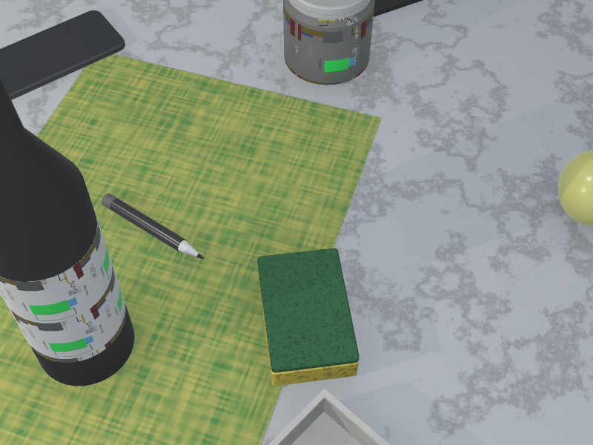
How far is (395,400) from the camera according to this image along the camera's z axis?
0.618 meters

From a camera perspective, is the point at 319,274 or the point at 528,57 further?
the point at 528,57

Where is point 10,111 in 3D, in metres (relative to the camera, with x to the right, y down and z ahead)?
(-0.152, -0.059, 0.434)

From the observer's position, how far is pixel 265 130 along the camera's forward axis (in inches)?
30.70

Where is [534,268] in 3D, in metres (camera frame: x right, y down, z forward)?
(0.200, 0.039, 0.688)

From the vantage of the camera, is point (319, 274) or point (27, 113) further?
point (27, 113)

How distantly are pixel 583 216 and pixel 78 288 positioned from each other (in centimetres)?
41.3

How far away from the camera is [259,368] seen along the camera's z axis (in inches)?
24.91

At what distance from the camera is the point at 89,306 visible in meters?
0.550

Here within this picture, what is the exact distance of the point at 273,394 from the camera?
2.035ft

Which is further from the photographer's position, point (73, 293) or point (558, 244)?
point (558, 244)

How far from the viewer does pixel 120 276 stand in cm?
68.3

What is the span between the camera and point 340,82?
31.81 inches

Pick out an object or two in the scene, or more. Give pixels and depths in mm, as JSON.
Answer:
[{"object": "sponge", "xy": [307, 317], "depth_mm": 626}]

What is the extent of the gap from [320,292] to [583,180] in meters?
0.237

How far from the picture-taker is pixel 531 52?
2.770 feet

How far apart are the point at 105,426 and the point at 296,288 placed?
0.579 ft

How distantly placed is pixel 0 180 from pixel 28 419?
0.234 m
